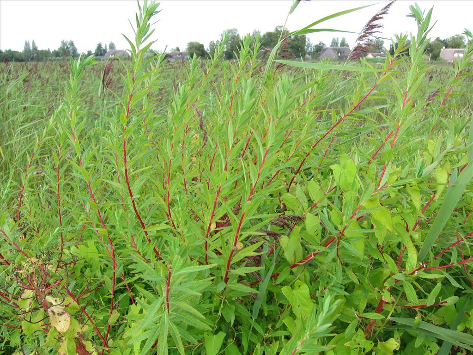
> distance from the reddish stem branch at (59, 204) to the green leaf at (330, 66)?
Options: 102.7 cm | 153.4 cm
102.7 cm
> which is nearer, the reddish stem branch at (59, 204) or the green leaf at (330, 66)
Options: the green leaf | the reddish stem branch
the green leaf
